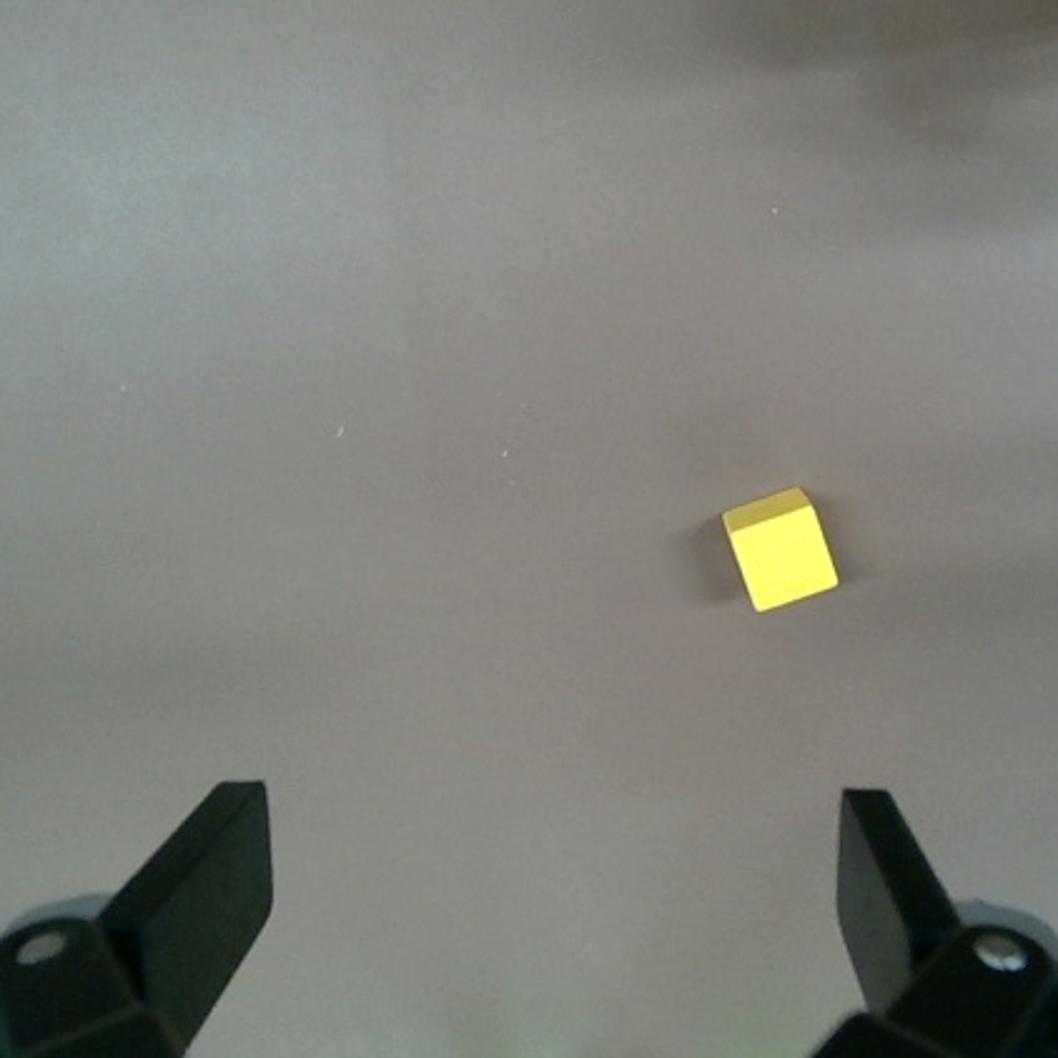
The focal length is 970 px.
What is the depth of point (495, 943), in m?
0.640
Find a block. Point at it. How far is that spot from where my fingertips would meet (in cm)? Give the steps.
Where the fingertips would meet: pixel (564, 813), depth ≈ 16.4 cm
Block: pixel (778, 550), depth ≈ 54.2 cm
Ahead = object depth − fingertip depth = 54.2 − 16.4 = 37.8 cm
Right of the fingertips ≈ 9.5 cm
Down from the fingertips ≈ -1.0 cm
Distance = √(ahead² + right² + down²) = √(37.8² + 9.5² + (-1.0)²) = 39.0 cm
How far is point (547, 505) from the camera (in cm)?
58.3
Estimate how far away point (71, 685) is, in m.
0.609
